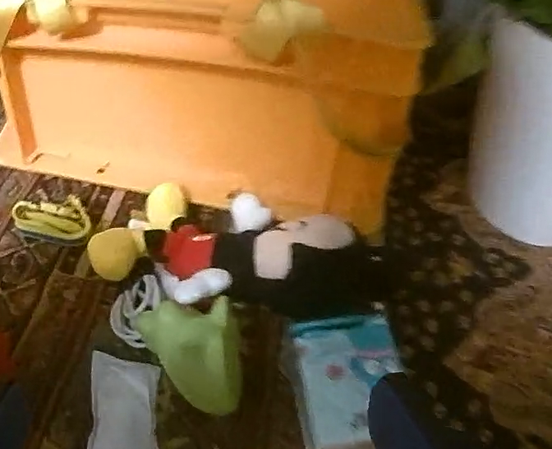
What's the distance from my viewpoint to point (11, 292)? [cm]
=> The depth is 27.6 cm.
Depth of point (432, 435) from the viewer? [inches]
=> Somewhere near 3.4 in.
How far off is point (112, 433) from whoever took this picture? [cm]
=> Its depth is about 21.9 cm.
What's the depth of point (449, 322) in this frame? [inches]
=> Close to 11.8 in.
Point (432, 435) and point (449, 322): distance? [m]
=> They're about 0.227 m apart.
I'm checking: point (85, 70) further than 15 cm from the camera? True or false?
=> True
